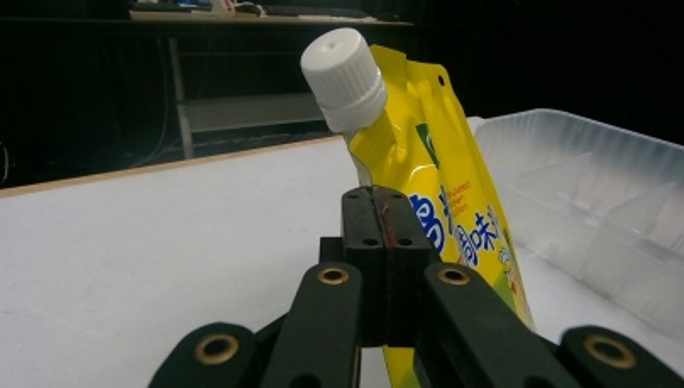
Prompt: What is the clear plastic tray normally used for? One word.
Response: Storage

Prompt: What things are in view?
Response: A yellow pouch with a white screw cap, a clear plastic tray, a white table and a black gripper are in view.

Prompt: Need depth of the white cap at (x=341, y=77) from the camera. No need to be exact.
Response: 115 mm

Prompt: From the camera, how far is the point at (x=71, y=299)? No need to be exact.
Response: 259 mm

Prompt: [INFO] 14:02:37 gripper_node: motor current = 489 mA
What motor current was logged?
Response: The logged motor current was 489 mA.

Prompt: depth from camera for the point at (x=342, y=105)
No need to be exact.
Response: 124 mm

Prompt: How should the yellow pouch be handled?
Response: Grip gently, without squeezing hard.

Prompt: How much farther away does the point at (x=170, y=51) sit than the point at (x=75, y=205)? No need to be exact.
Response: 1065 mm

